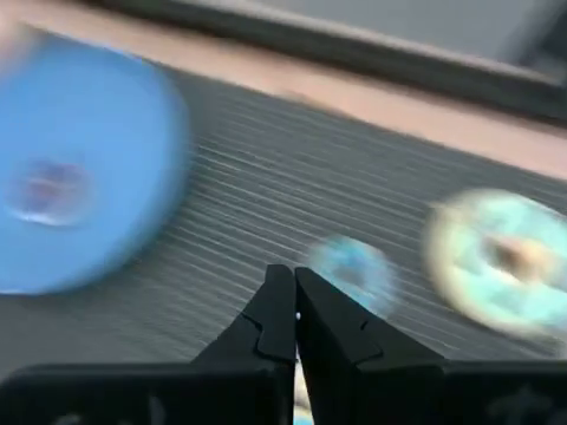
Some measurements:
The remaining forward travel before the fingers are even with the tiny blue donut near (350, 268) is 129 mm.
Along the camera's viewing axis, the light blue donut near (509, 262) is 229 mm out.
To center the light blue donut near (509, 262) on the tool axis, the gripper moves 141 mm right and 50 mm down.
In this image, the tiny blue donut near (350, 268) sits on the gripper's right.
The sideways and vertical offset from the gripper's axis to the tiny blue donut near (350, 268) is 51 mm right and 64 mm down.
